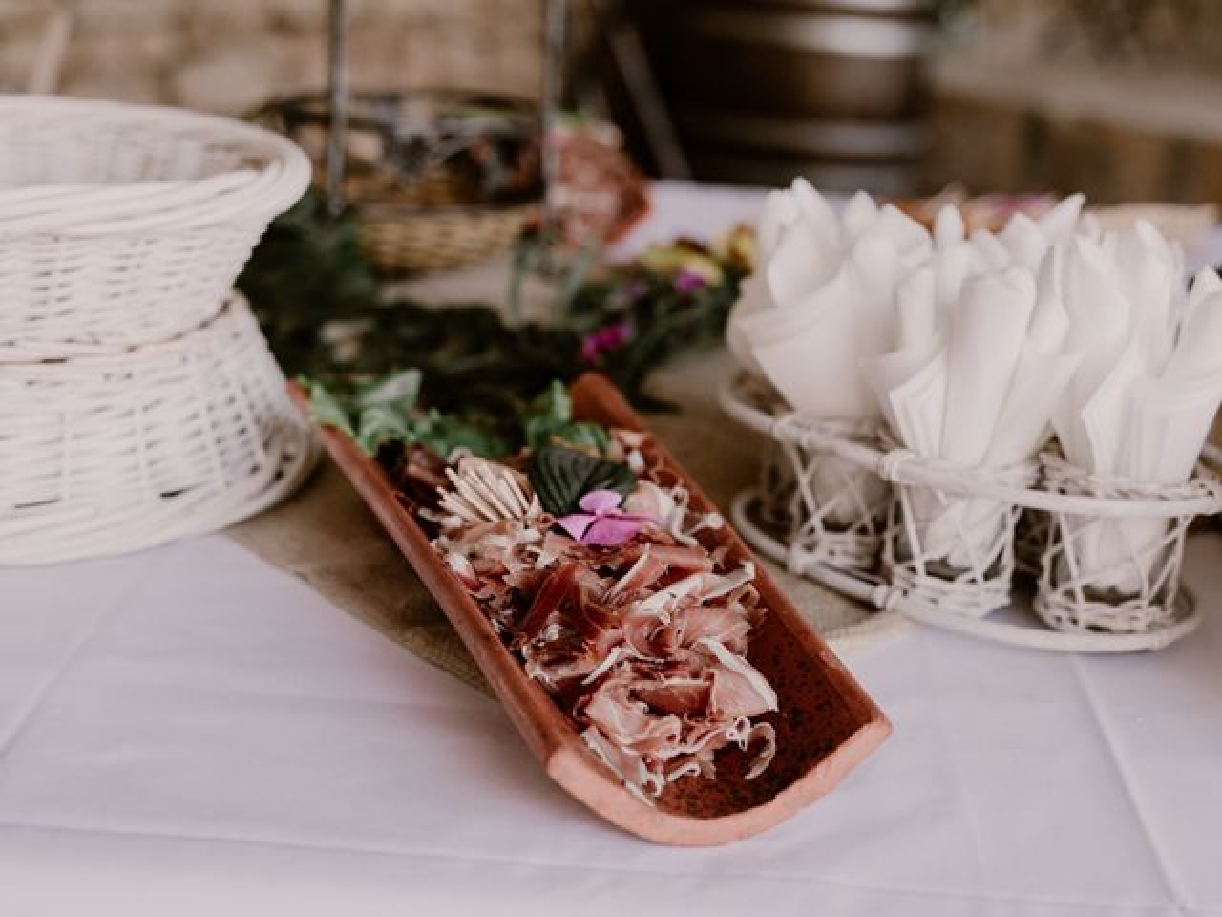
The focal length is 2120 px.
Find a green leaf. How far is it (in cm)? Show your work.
Position in the image: (573, 478)
Edge pixels: (527, 476), (634, 478)
Size in the image = sqrt((634 - 527)^2 + (478 - 476)^2) = 107 px
Physical size ≈ 5.4 cm
Depth = focal length * physical size / size in the image = 2120 * 5.4 / 107 = 107.0 cm
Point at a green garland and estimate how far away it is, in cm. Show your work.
Position in the image: (480, 339)
Edge pixels: (254, 308), (724, 323)
Size in the image = sqrt((724 - 254)^2 + (323 - 308)^2) = 470 px
Physical size ≈ 32.8 cm
Depth = focal length * physical size / size in the image = 2120 * 32.8 / 470 = 147.9 cm
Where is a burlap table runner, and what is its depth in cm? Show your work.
Position in the image: (401, 598)
Edge pixels: (247, 547), (894, 616)
Size in the image = sqrt((894 - 247)^2 + (616 - 547)^2) = 651 px
Physical size ≈ 36.4 cm
Depth = focal length * physical size / size in the image = 2120 * 36.4 / 651 = 118.5 cm
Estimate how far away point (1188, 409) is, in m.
1.032
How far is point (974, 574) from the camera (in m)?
1.092
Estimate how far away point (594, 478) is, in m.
1.077
